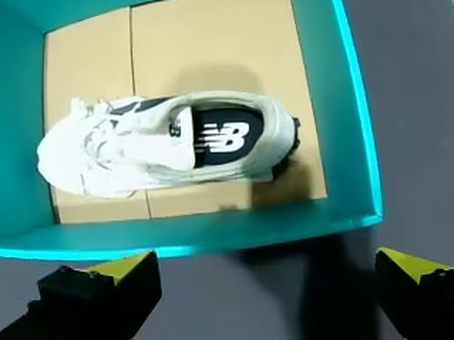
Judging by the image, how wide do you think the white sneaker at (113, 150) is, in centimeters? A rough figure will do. 7 centimeters
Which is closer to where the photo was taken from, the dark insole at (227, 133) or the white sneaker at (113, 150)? the white sneaker
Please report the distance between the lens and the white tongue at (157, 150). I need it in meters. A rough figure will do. 0.25 meters
